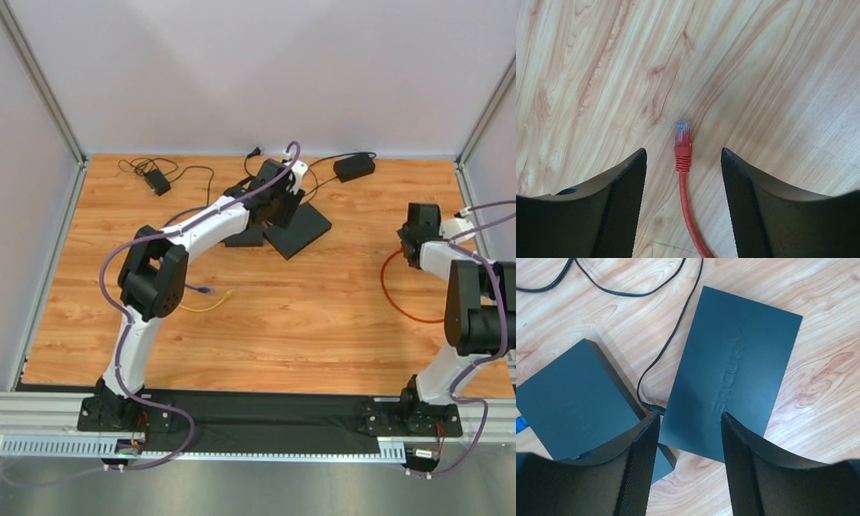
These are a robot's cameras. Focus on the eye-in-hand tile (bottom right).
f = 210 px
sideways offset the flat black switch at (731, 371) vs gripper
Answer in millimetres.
39 mm to the right.
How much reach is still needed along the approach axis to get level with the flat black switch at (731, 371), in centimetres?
Around 6.2 cm.
